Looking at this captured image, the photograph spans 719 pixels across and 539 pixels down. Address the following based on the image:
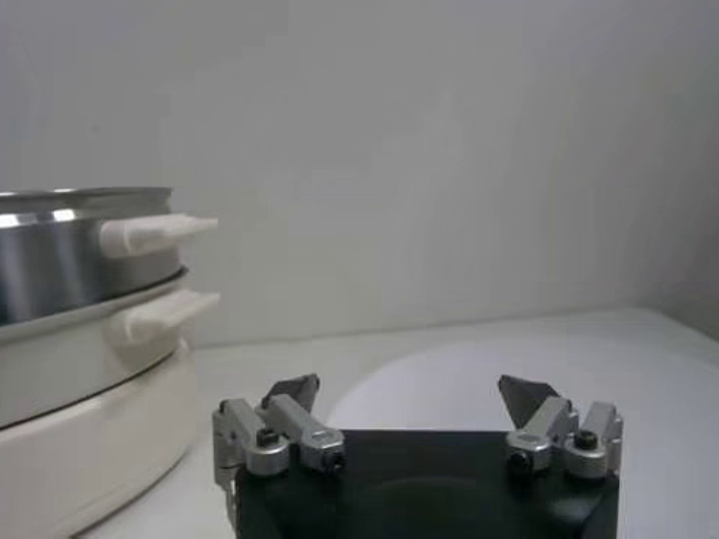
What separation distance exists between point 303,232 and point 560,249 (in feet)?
1.21

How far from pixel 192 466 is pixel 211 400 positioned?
0.461 ft

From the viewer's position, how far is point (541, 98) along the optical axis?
645mm

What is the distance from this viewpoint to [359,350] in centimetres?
65.5

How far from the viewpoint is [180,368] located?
0.42m

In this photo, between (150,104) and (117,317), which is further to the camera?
(150,104)

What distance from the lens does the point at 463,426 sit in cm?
41.3

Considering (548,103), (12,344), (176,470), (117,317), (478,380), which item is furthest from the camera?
(548,103)

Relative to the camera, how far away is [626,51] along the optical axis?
62.6 cm

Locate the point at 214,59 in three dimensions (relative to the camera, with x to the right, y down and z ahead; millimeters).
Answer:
(-192, -280, 660)

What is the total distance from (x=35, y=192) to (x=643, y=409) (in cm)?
46.2

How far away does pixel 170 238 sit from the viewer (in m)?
0.35

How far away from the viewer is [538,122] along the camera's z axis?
651mm

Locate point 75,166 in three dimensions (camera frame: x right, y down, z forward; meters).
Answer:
(-0.398, -0.145, 0.704)

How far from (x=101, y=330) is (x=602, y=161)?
0.63 m

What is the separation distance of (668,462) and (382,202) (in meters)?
0.47

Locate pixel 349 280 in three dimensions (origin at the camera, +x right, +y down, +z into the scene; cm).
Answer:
(-1.4, 1.6, 71.3)

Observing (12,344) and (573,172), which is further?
(573,172)

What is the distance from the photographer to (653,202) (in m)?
0.66

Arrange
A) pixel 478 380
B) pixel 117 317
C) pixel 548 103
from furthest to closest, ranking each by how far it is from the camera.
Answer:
1. pixel 548 103
2. pixel 478 380
3. pixel 117 317

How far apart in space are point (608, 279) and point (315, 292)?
16.95 inches

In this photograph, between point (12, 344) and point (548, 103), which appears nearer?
point (12, 344)

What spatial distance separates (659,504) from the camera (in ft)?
0.89
